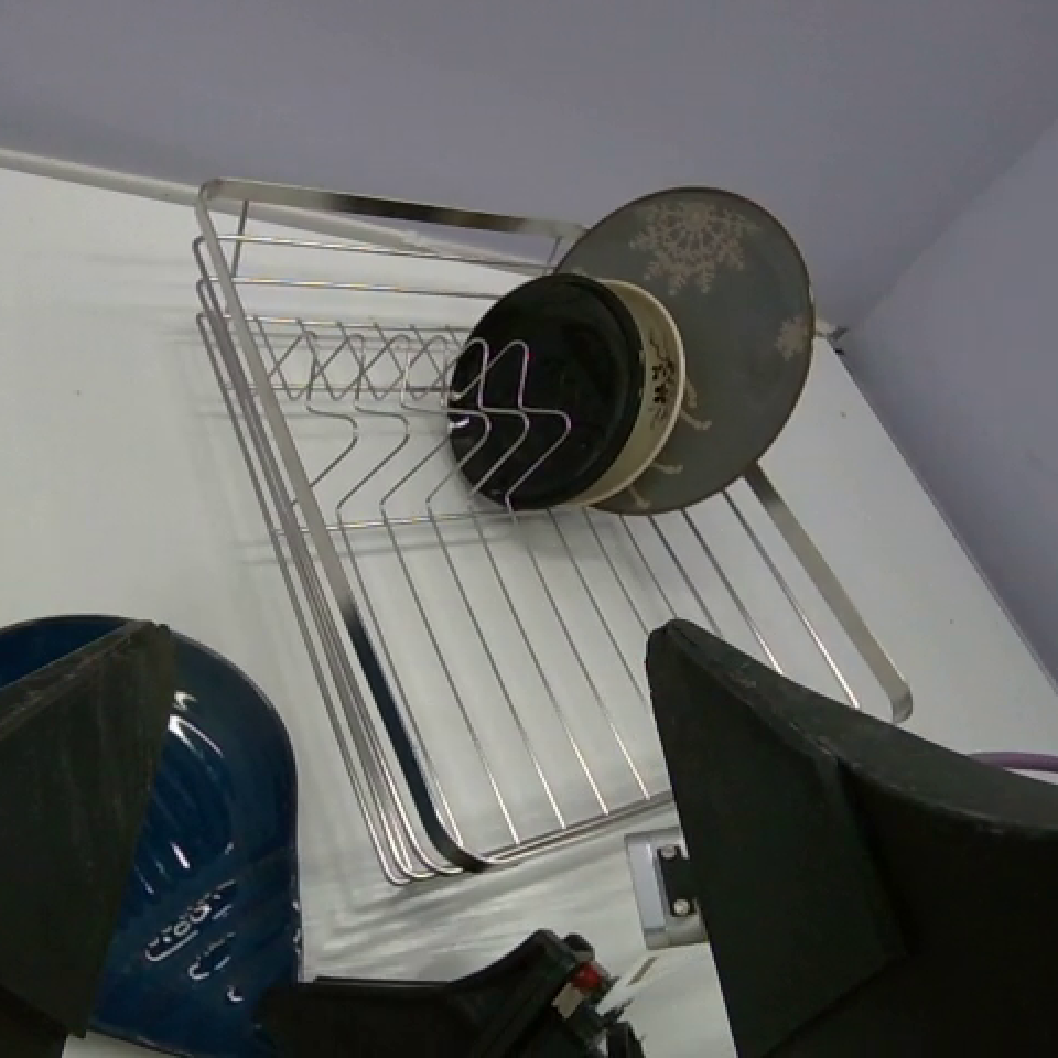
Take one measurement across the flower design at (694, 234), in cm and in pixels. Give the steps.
Real size ~ 5.4 cm
Endpoints: (678, 291), (703, 204)
Apparent size = sqrt((703 - 678)**2 + (291 - 204)**2) = 91 px
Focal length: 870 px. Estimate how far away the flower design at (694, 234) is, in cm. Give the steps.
Distance = focal length * real size / apparent size = 870 * 5.4 / 91 = 51.6 cm
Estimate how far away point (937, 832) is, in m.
0.065
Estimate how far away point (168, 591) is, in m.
0.450
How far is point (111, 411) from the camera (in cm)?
50.3
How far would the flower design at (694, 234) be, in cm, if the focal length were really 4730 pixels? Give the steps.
Distance = focal length * real size / apparent size = 4730 * 5.4 / 91 = 280.7 cm
